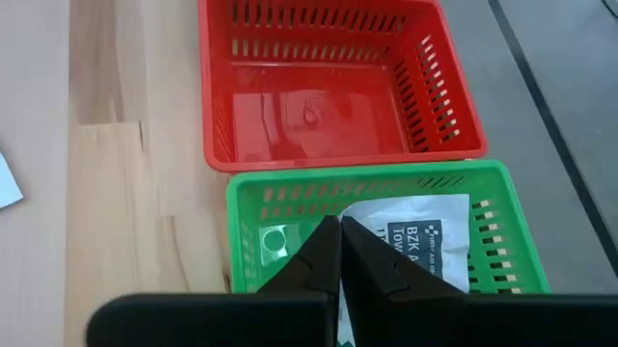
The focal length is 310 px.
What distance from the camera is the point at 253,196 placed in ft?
0.50

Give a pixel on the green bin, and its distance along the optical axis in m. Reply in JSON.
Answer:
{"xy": [251, 207], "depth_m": 0.164}

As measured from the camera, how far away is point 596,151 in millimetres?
1323

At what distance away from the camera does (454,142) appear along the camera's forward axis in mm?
192

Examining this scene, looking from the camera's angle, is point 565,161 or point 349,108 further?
point 565,161

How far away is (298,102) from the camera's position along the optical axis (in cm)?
22.3

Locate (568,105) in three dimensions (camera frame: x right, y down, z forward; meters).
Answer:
(1.143, -0.306, 1.377)

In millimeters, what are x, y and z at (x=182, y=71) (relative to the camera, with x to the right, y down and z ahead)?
(-86, -70, 211)

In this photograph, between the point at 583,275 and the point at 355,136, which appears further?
the point at 583,275

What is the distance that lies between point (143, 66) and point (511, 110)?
1.46 metres

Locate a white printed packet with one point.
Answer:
(415,236)

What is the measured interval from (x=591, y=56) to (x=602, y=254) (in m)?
0.99

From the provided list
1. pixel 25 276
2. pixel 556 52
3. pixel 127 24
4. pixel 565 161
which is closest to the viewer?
pixel 25 276

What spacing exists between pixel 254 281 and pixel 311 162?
0.07m

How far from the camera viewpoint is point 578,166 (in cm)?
127.3

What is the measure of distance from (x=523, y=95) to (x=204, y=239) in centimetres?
156.6

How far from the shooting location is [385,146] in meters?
0.23

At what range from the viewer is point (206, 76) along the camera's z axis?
0.492 ft

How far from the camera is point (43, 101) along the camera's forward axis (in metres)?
0.18
